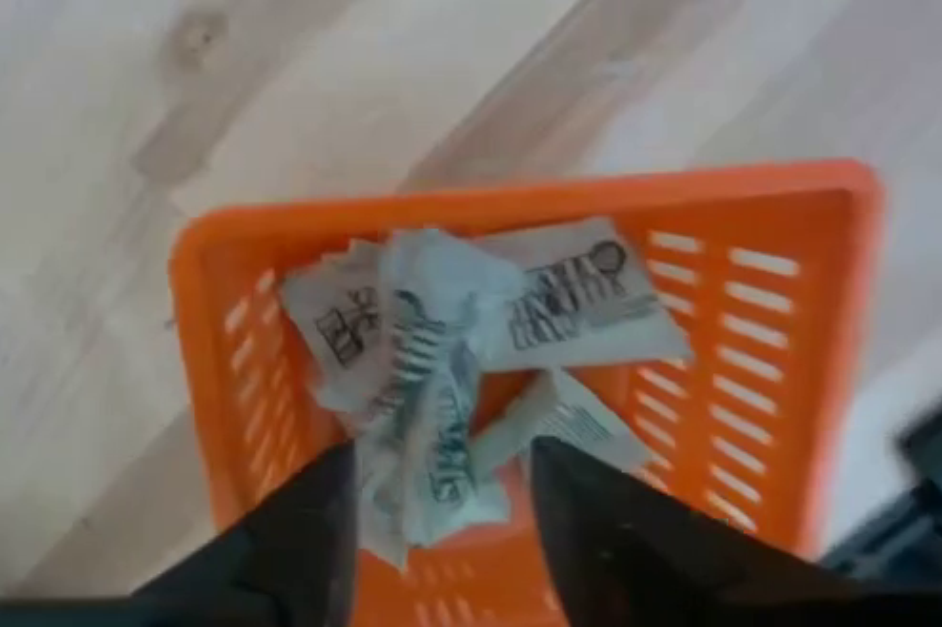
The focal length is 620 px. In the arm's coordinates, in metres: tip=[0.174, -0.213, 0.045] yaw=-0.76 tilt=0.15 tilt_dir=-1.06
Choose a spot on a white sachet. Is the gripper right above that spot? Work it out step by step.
White sachet: at (588, 321)
Going straight down, the gripper lands at: (414, 398)
Offset right in the image ≈ 0.039 m
Offset up in the image ≈ 0.015 m
Image right, in the arm's axes = (cos(yaw), sin(yaw)) = (cos(-0.76), sin(-0.76)) = (0.725, -0.689)
Image up, in the arm's axes = (-sin(yaw), cos(yaw)) = (0.689, 0.725)
Move = offset right × image right + offset up × image up = 0.039 × (0.725, -0.689) + 0.015 × (0.689, 0.725) = (0.039, -0.016) m
Target = tip + move = (0.174, -0.213) + (0.039, -0.016) = (0.213, -0.229) m
Distance to move = √(0.039² + (-0.016)²) = 0.042 m
Lined up (within 0.02 m)? 0.042 ≥ 0.02, so no
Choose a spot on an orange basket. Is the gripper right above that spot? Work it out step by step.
Orange basket: at (752, 237)
Going straight down, the gripper lands at: (414, 398)
Offset right in the image ≈ 0.062 m
Offset up in the image ≈ 0.035 m
Image right, in the arm's axes = (cos(yaw), sin(yaw)) = (cos(-0.76), sin(-0.76)) = (0.725, -0.689)
Image up, in the arm's axes = (-sin(yaw), cos(yaw)) = (0.689, 0.725)
Move = offset right × image right + offset up × image up = 0.062 × (0.725, -0.689) + 0.035 × (0.689, 0.725) = (0.069, -0.017) m
Target = tip + move = (0.174, -0.213) + (0.069, -0.017) = (0.243, -0.230) m
Distance to move = √(0.069² + (-0.017)²) = 0.071 m
Lined up (within 0.02 m)? 0.071 ≥ 0.02, so no
